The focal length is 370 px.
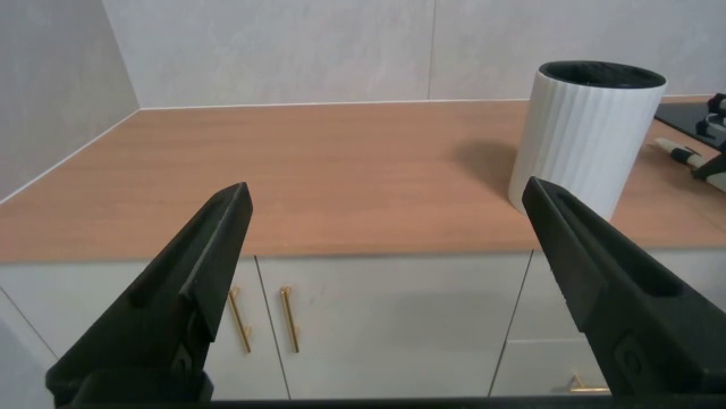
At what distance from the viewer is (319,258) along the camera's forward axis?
18.43 inches

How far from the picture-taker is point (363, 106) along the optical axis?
91.5 centimetres

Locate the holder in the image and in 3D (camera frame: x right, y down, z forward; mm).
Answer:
(590, 130), at (254, -88, 409)

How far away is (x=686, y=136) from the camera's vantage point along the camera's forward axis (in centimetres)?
72.1

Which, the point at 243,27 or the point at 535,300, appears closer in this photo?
the point at 535,300

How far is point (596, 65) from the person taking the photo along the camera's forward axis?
1.567ft

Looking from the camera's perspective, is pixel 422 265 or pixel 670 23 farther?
pixel 670 23

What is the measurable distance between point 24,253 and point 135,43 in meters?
0.576

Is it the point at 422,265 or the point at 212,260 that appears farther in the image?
the point at 422,265

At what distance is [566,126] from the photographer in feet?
1.380

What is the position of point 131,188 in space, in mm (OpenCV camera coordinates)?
(-379, -34, 601)

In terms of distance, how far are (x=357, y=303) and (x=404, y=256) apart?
12.1cm

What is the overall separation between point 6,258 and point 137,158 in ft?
0.905

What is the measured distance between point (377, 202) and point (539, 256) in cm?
23.1

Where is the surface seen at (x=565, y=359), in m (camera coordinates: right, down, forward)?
(0.371, 0.276, 0.672)

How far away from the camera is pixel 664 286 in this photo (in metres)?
0.080

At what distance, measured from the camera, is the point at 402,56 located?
87.8 cm

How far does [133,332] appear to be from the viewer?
72 mm
